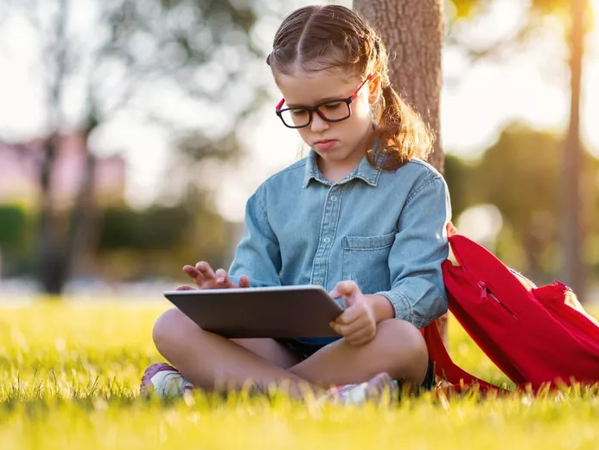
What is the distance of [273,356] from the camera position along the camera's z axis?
315 cm

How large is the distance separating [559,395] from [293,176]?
136cm

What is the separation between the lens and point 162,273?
4112 cm

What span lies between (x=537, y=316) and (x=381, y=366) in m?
0.60

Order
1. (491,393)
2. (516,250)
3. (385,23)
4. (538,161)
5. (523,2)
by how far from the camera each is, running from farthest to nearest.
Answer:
(516,250), (538,161), (523,2), (385,23), (491,393)

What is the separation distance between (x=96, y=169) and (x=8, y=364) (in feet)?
47.2

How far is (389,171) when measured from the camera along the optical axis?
125 inches

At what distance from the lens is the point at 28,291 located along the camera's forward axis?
105 feet

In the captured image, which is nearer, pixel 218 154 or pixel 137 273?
pixel 218 154

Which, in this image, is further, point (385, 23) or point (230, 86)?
point (230, 86)

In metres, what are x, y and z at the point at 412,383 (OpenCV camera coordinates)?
(0.38, 0.53, 2.88)

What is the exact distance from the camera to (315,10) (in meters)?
3.17

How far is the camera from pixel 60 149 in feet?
52.9

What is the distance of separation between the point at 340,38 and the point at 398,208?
2.09 feet

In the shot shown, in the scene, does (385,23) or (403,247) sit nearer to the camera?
(403,247)

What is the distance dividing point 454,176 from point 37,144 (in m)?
23.2

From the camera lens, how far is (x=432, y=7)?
174 inches

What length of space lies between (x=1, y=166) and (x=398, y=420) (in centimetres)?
3906

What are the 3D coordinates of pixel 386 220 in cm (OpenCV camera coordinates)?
(32, -2, 312)

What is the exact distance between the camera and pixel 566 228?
35.4ft

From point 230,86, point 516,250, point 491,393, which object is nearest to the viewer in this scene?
point 491,393

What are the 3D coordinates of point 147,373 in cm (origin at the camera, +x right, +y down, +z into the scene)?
(-57, 55, 326)

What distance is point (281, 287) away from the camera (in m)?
2.45
